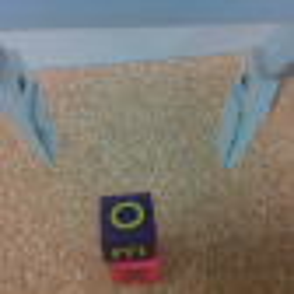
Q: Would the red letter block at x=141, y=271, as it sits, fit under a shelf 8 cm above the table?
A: Yes.
